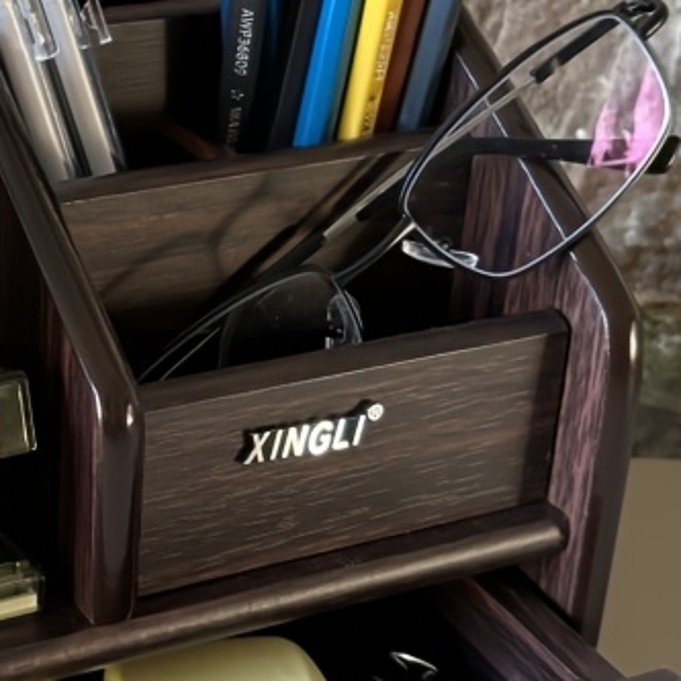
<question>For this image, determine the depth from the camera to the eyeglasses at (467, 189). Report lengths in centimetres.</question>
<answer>60.7</answer>
